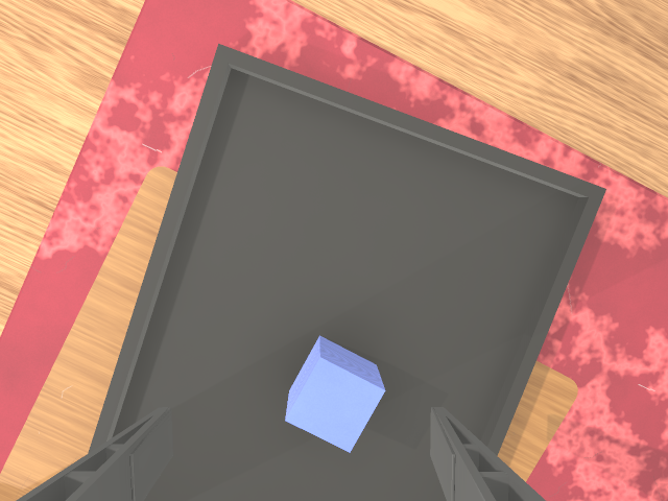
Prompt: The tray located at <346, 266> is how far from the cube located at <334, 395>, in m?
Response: about 0.069 meters

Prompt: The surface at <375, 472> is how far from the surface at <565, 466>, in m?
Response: about 0.113 meters

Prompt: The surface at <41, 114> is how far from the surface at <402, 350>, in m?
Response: about 0.859 meters

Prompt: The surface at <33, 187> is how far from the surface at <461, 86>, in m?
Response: about 0.788 meters

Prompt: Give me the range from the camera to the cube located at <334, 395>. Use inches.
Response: about 9.4 inches

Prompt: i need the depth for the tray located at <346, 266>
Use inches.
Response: about 10.6 inches

